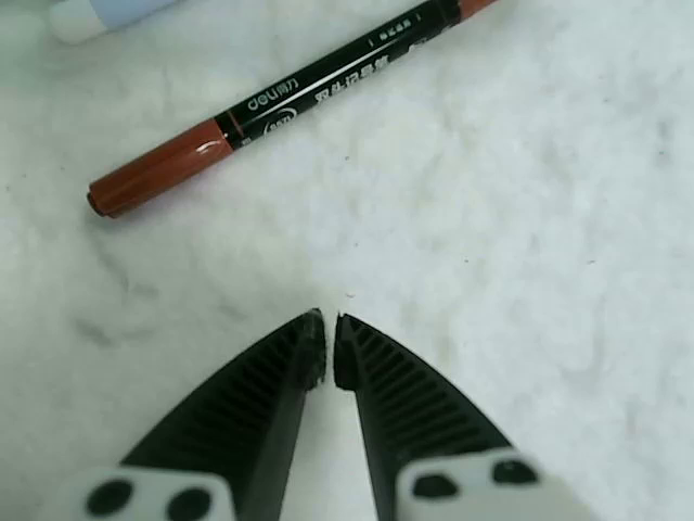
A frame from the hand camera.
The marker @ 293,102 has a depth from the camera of 15.5 centimetres.
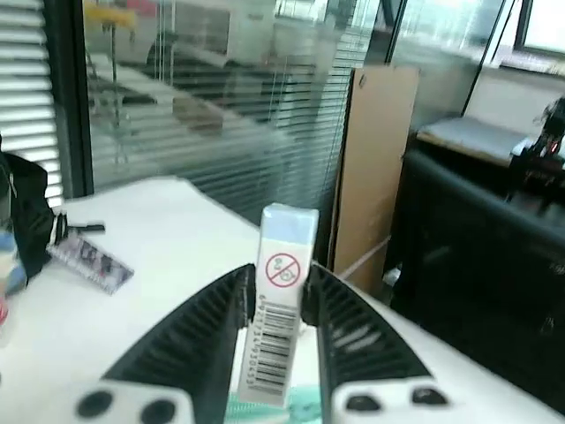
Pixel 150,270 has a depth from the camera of 57.0 centimetres.
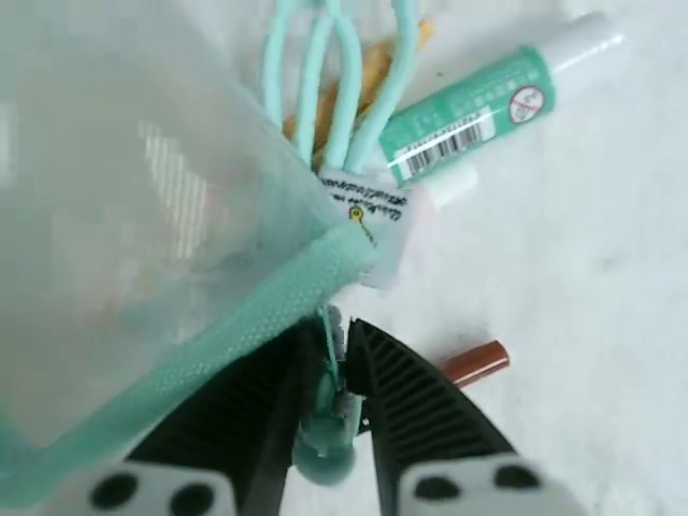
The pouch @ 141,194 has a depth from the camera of 15.4 centimetres.
